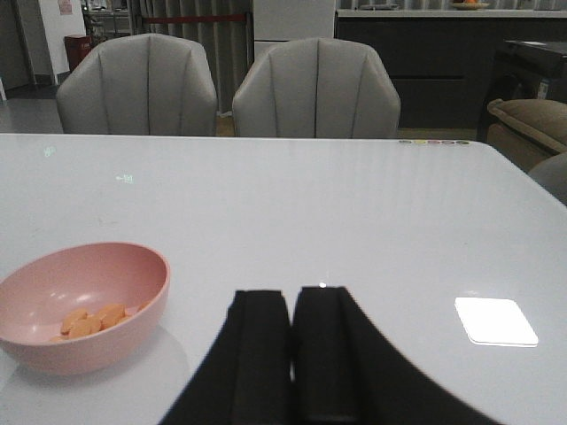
Q1. Which one is less deep in the scene, the surface at (324, 205) or the surface at (97, 289)? Answer in a sentence.
A1. In the depth comparison of the surface at (324, 205) and the surface at (97, 289), the closer one is the surface at (97, 289).

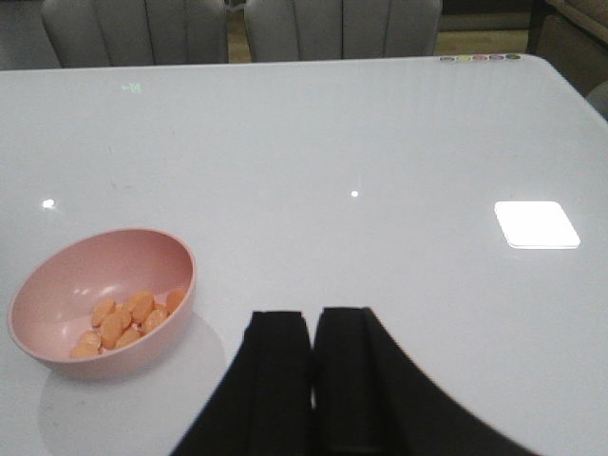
Q2. Which one is less deep in the scene, the surface at (77, 367) or the surface at (439, 70)? Answer in a sentence.
A2. In the depth comparison of the surface at (77, 367) and the surface at (439, 70), the closer one is the surface at (77, 367).

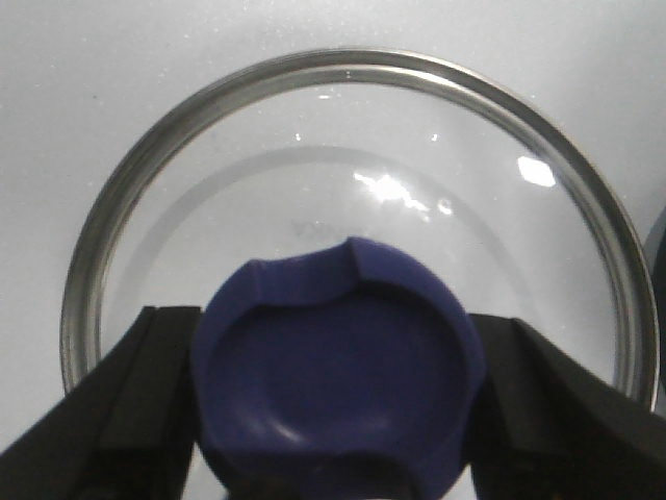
Q3. Which one is less deep in the scene, the surface at (189, 217) or the surface at (368, 481)? Answer in a sentence.
A3. In the depth comparison of the surface at (189, 217) and the surface at (368, 481), the closer one is the surface at (368, 481).

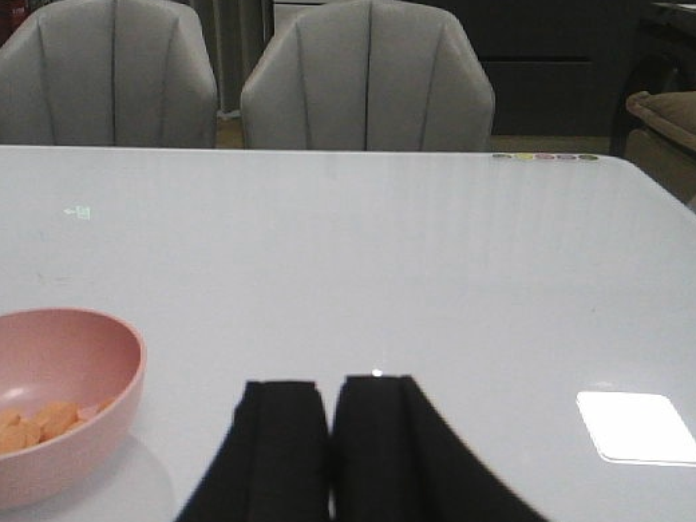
Q4. Which one is less deep in the scene, the surface at (189, 224) or the surface at (226, 315)? Answer in a sentence.
A4. In the depth comparison of the surface at (189, 224) and the surface at (226, 315), the closer one is the surface at (226, 315).

